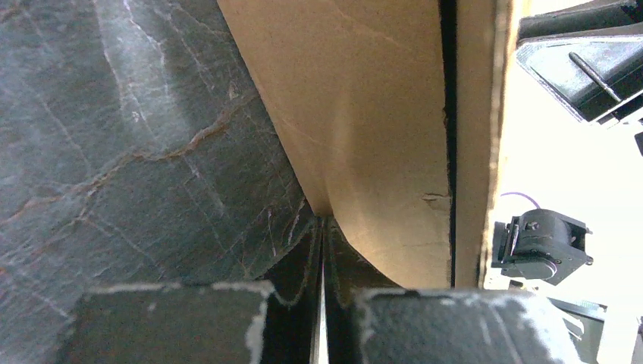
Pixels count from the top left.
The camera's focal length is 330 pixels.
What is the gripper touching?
Apparently the corner of the brown cardboard-like object
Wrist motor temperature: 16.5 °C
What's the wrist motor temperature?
16.5 °C
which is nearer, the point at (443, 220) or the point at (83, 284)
The point at (83, 284)
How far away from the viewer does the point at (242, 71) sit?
~102 millimeters
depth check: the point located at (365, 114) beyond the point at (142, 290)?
Yes
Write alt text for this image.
A dark gripper reaches toward a brown cardboard-like object on a dark, veined surface.
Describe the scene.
A wrist or gripper camera looks down at a dark grey surface with pale and brownish veins. A large flat brown object, which looks like cardboard, lies at the upper middle, with the dark gripper at its near corner. On the right is a bright white area with some black and grey items.
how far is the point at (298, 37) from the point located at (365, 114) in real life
~31 millimeters
